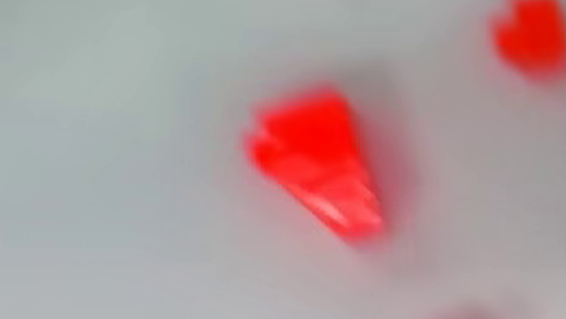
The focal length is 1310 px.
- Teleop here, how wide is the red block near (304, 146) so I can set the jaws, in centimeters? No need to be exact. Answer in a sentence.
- A grasp on the red block near (304, 146) requires a jaw opening of about 2 cm.
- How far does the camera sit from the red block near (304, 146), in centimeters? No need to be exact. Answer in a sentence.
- From the viewpoint of this photo, the red block near (304, 146) is 29 cm away.
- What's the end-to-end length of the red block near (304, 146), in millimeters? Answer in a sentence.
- Measured end to end, the red block near (304, 146) is approximately 28 mm.
